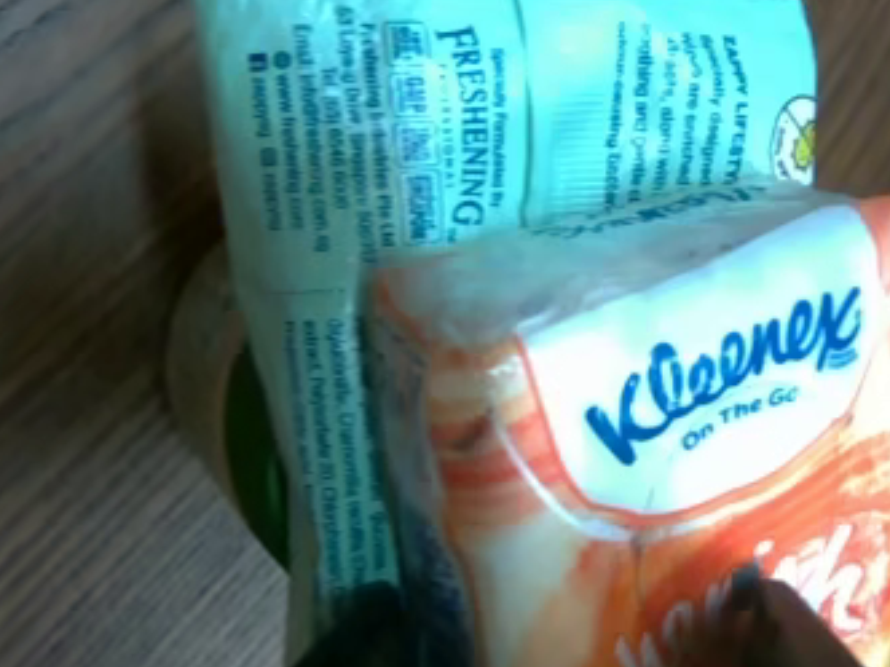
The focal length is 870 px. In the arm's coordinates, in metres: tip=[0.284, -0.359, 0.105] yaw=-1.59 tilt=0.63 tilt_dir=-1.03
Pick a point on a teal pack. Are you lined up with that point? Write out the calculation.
Teal pack: at (516, 62)
Spot straight below the gripper: (554, 631)
Offset right in the image ≈ -0.004 m
Offset up in the image ≈ 0.061 m
Image right, in the arm's axes = (cos(yaw), sin(yaw)) = (cos(-1.59), sin(-1.59)) = (-0.019, -1.000)
Image up, in the arm's axes = (-sin(yaw), cos(yaw)) = (1.000, -0.019)
Move = offset right × image right + offset up × image up = -0.004 × (-0.019, -1.000) + 0.061 × (1.000, -0.019) = (0.061, 0.003) m
Target = tip + move = (0.284, -0.359) + (0.061, 0.003) = (0.345, -0.356) m
Length of the move = √(0.061² + 0.003²) = 0.061 m
Lined up (within 0.02 m)? 0.061 ≥ 0.02, so no
